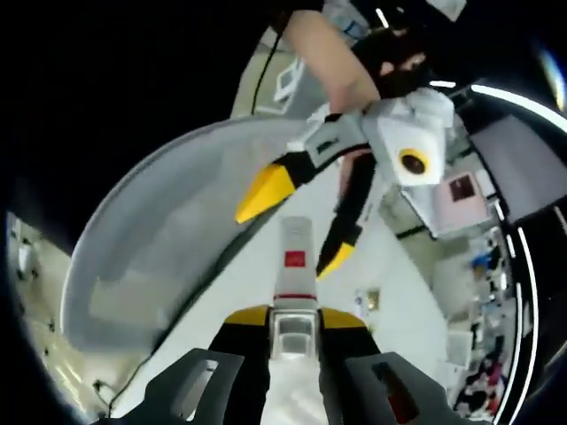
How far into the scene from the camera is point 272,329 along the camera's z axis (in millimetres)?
92

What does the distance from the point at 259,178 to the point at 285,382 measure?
1.249ft

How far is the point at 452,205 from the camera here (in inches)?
21.54

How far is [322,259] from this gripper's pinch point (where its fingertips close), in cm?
6.2

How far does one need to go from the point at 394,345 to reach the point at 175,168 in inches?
28.20

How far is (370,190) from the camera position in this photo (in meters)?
0.172

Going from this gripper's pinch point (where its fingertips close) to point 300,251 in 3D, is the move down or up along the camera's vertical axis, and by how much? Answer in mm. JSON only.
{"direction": "up", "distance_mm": 34}

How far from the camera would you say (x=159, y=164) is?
138 millimetres

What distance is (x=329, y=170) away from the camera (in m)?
0.541

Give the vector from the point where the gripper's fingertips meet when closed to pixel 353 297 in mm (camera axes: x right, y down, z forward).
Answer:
(134, 133, 301)

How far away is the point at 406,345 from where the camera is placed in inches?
19.34

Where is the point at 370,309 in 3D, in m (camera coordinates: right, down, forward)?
(0.208, 0.241, 0.448)

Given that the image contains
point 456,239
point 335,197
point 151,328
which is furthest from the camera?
point 456,239

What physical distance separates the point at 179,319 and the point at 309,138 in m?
0.313

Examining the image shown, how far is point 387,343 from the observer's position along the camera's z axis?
445mm

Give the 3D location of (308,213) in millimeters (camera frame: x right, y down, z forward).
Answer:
(33, -19, 441)

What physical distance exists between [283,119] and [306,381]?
0.491m

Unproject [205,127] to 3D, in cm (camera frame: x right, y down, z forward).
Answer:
(-10.0, -10.4, 17.3)

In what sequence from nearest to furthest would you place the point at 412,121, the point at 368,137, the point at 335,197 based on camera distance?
1. the point at 412,121
2. the point at 368,137
3. the point at 335,197

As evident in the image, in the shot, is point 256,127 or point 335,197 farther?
point 335,197

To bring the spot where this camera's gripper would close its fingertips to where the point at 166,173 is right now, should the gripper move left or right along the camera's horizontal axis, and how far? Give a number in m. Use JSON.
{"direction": "left", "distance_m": 0.140}

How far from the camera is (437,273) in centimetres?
223.8

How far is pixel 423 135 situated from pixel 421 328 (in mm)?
838

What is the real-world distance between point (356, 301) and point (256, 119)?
0.448 meters

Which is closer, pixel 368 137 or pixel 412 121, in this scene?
pixel 412 121

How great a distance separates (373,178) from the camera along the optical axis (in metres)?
0.168

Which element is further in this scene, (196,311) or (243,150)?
(196,311)
